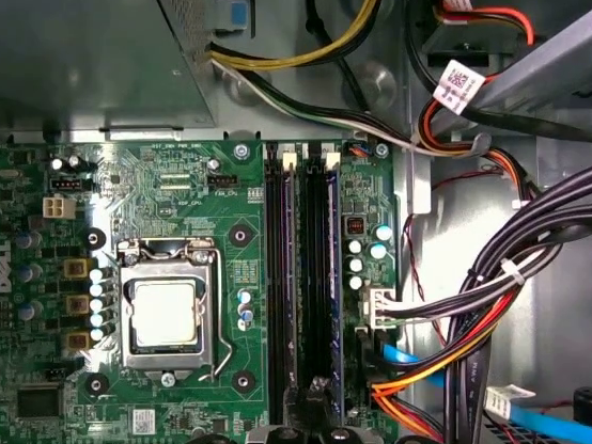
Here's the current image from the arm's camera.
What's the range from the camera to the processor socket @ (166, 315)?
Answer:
about 8.2 in
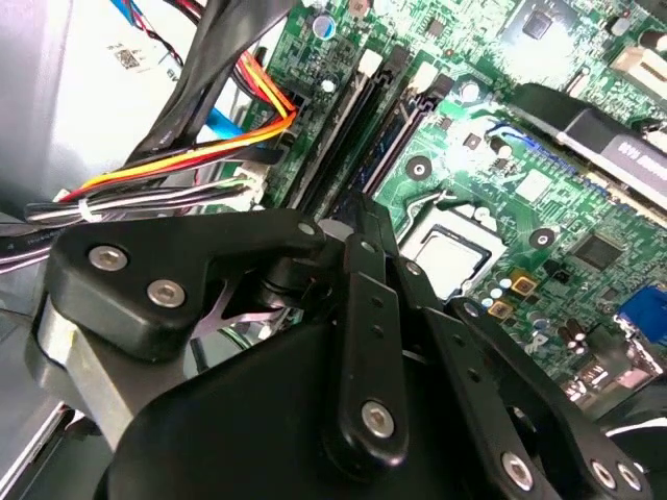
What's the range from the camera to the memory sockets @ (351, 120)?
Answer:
about 6.8 in
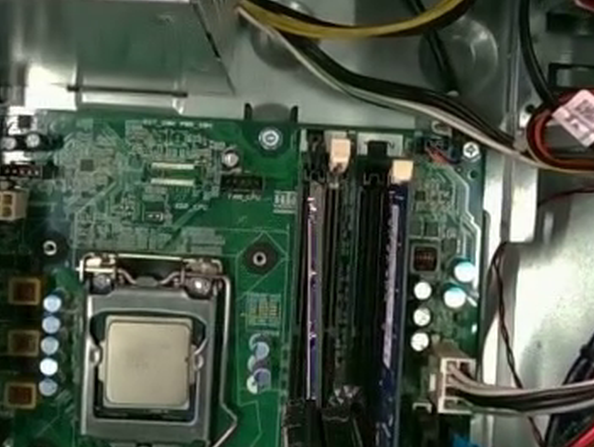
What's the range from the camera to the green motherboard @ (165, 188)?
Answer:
about 9.5 in
